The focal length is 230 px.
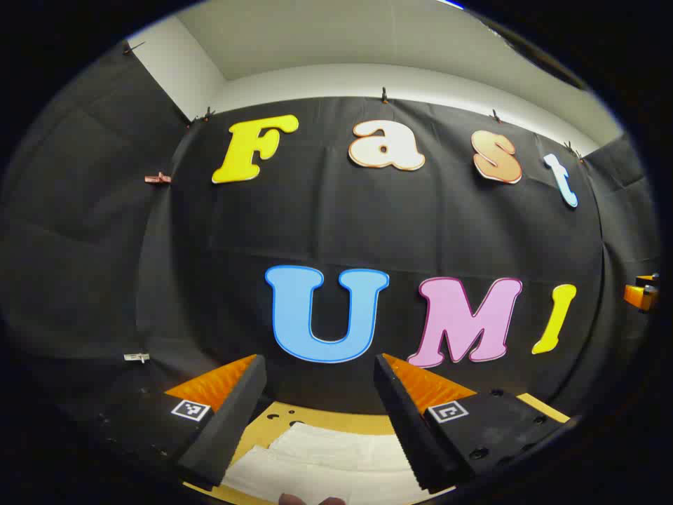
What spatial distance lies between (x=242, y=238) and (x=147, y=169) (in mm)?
584

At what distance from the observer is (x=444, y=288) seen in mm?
499

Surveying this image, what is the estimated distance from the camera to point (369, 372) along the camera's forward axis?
514 millimetres

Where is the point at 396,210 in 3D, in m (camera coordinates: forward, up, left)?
(0.548, 0.120, -0.153)

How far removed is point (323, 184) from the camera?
582 mm

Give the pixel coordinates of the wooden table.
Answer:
(324, 423)

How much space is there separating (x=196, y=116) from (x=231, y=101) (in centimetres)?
21.1

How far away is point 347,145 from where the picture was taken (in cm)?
60.2

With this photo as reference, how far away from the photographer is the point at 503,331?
457 millimetres

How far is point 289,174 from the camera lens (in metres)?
0.601

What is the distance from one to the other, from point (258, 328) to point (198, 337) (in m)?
0.243

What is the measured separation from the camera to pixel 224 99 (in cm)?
74.3

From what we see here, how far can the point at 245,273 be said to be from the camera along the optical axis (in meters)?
0.569

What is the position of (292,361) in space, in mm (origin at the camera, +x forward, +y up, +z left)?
(547, -344, 118)

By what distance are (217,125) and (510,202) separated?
111.4 cm
